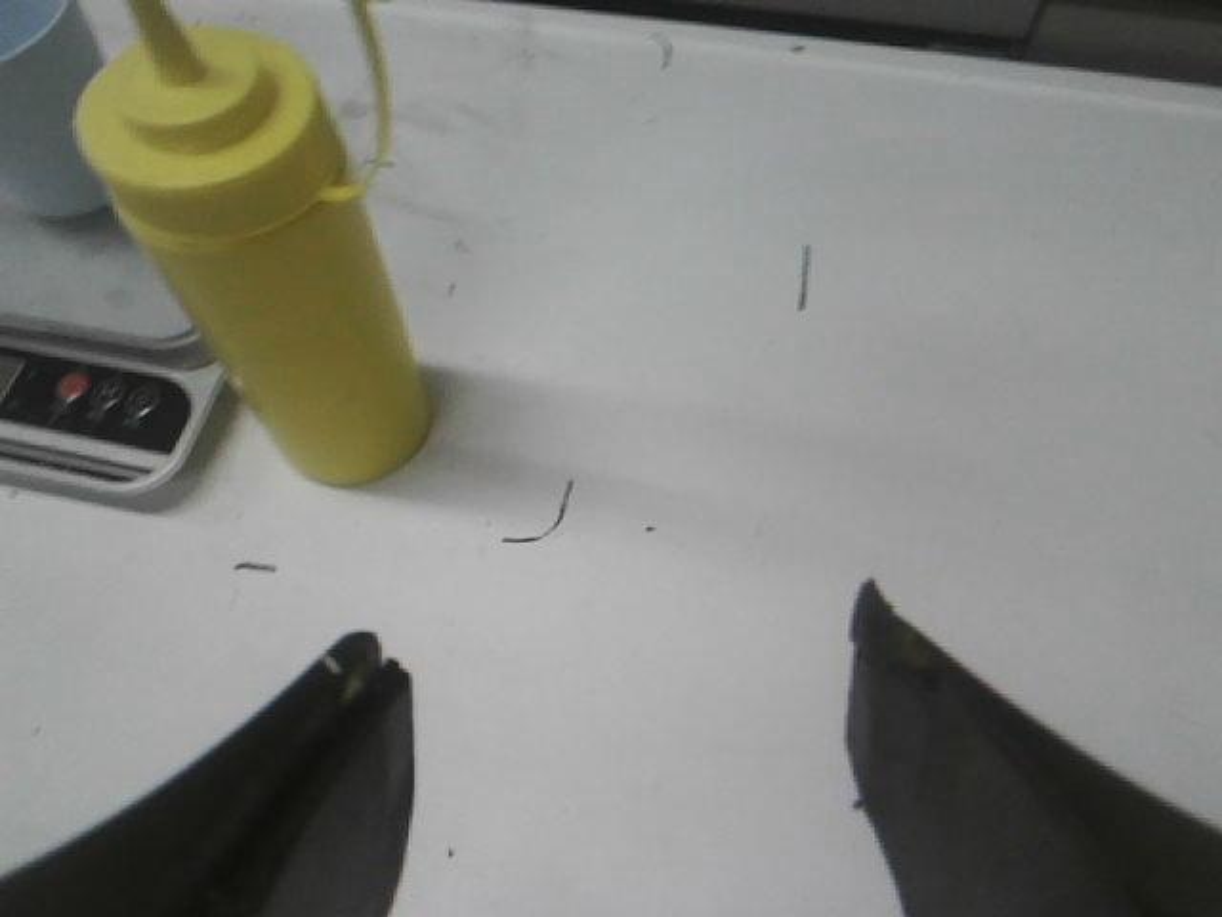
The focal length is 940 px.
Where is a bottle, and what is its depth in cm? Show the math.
Pixel: (277, 268)
Opposite edges: (169, 287), (357, 182)
Apparent size = √((357 - 169)² + (287 - 182)²) = 215 px
Real size ≈ 6.2 cm
Distance = focal length · real size / apparent size = 940 · 6.2 / 215 = 27.1 cm
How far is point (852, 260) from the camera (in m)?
0.431
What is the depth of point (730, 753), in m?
0.323
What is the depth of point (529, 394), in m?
0.394
